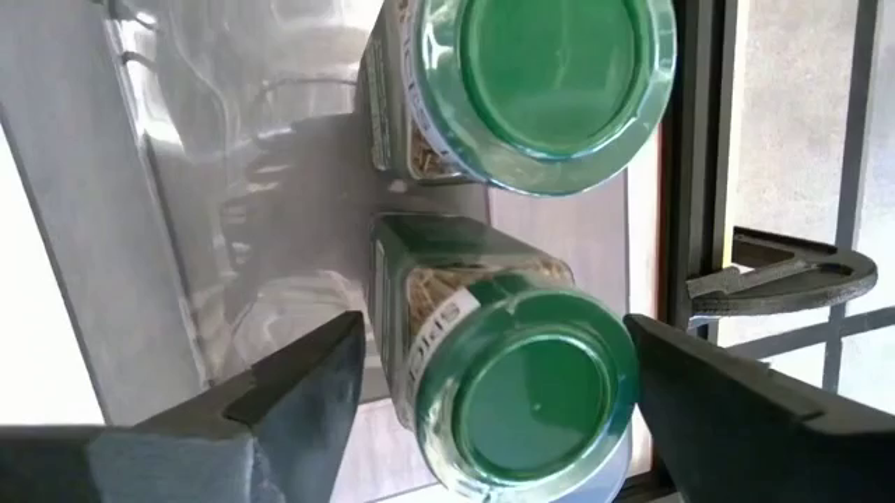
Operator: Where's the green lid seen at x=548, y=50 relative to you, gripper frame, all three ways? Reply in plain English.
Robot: 0.4 cm right, 6.1 cm up and 1.9 cm back, relative to the hand.
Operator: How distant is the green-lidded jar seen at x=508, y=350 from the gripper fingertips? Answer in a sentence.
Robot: I estimate 3.2 cm.
